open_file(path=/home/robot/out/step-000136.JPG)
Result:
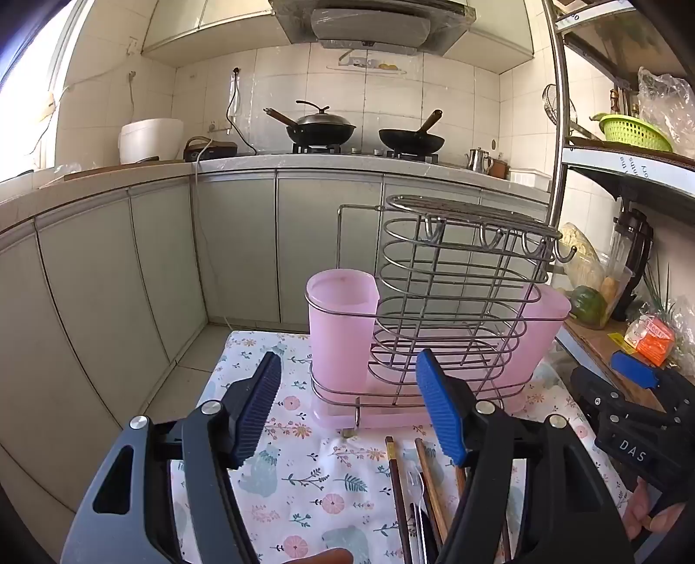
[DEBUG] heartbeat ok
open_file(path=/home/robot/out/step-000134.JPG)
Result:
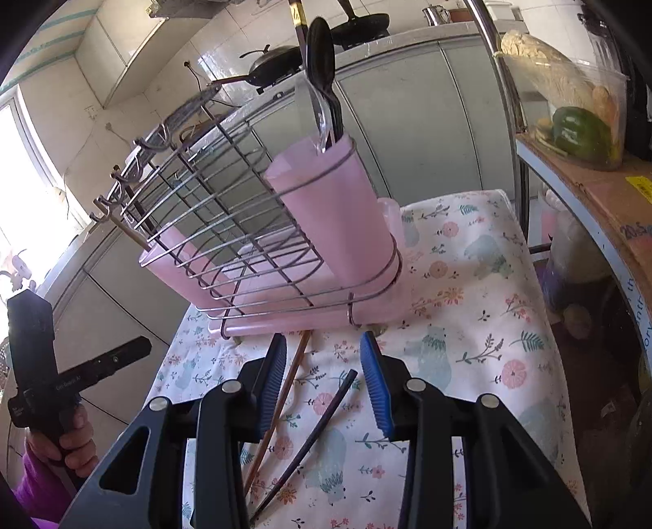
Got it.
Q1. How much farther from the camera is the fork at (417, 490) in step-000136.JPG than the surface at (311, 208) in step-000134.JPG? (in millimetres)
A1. 47 millimeters

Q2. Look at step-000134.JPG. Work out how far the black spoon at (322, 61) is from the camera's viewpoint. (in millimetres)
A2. 106 millimeters

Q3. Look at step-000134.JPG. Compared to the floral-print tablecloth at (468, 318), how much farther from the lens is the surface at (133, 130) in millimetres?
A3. 926 millimeters

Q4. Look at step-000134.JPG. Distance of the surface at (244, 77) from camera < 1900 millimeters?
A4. yes

